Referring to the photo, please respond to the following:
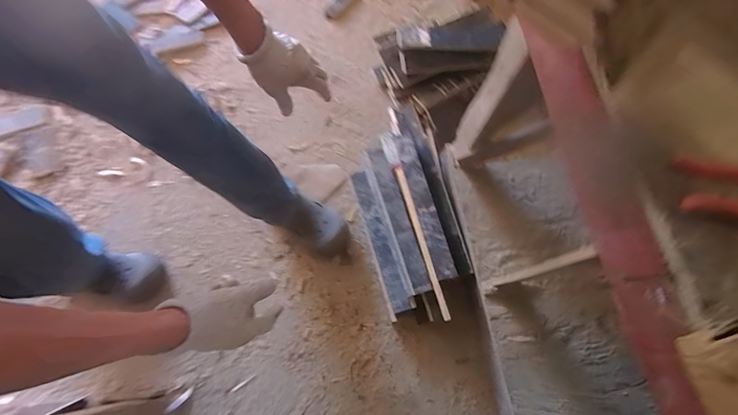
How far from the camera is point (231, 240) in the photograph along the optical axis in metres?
0.95

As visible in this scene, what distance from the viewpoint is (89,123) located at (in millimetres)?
1063

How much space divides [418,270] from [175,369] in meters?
0.62

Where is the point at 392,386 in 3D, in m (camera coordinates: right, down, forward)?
(0.056, 0.426, 0.826)

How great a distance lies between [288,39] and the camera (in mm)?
538

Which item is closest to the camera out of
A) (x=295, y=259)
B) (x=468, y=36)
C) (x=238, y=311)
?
(x=238, y=311)

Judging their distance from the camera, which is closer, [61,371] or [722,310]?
[61,371]

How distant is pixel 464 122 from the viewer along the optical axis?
2.565 feet

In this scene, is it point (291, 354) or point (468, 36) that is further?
point (468, 36)

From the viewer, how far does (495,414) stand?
31.61 inches

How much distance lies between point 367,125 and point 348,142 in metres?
0.08

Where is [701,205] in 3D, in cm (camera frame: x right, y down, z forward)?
(32.4, -0.2, 33.9)

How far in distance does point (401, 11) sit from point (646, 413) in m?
1.28

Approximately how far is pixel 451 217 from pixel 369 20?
769 mm

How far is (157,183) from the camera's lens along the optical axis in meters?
1.00

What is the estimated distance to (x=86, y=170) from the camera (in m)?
1.02

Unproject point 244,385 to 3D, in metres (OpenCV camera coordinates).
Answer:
(-0.295, 0.422, 0.826)

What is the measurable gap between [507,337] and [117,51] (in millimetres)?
832

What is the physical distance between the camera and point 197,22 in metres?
1.18

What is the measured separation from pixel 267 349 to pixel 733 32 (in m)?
0.96

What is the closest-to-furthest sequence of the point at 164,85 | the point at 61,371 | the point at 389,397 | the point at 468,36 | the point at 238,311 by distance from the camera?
the point at 61,371
the point at 238,311
the point at 164,85
the point at 389,397
the point at 468,36

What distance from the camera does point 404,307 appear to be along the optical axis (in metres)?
0.83
